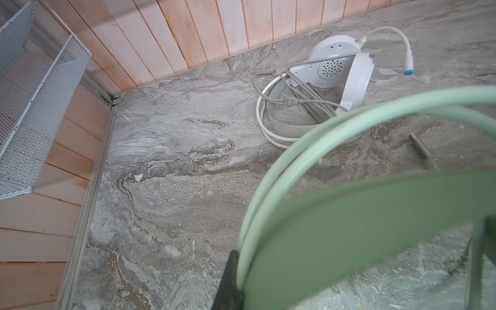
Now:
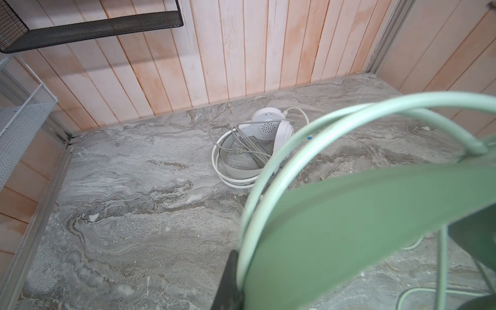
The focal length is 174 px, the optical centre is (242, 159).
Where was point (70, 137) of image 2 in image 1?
[112, 98]
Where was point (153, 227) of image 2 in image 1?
[195, 190]
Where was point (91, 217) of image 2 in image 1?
[136, 177]
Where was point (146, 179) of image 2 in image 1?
[185, 138]
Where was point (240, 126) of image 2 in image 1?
[292, 69]
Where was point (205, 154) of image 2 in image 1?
[247, 110]
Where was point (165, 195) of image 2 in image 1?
[205, 156]
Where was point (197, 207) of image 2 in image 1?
[240, 170]
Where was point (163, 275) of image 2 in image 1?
[207, 241]
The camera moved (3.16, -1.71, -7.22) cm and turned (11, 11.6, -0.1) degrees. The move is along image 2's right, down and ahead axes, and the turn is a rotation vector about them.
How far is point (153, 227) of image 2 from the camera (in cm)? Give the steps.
Same point in image 1: (195, 190)
Lens distortion: small
With the camera's turn undone = (195, 190) rotated by (-11, -11.6, 0.1) degrees = (150, 230)
Shift in x = 150 - 153 = -3 px, too small to triangulate
Depth by eye ≈ 37.8 cm
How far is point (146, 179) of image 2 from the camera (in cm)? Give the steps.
Same point in image 1: (185, 138)
Lens distortion: small
With the camera's turn undone = (185, 138) rotated by (-11, -11.6, 0.1) degrees = (143, 171)
Shift in y = 171 - 179 = -8 px, too small to triangulate
Depth by eye ≈ 45.1 cm
